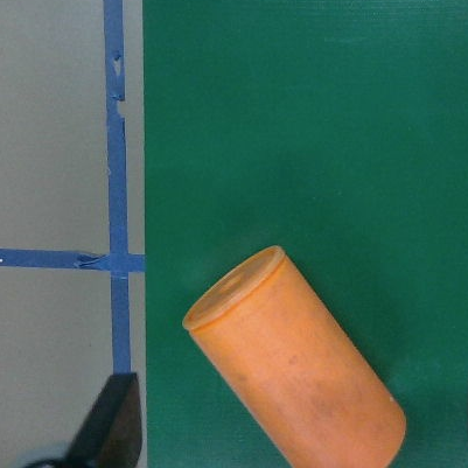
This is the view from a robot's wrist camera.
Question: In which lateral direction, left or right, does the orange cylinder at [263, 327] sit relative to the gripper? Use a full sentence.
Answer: Measured against the claw, the orange cylinder at [263, 327] lies left.

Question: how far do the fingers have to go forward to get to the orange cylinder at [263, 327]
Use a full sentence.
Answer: The orange cylinder at [263, 327] lies ahead of the gripper tips, along the gripper axis, by 20 millimeters.

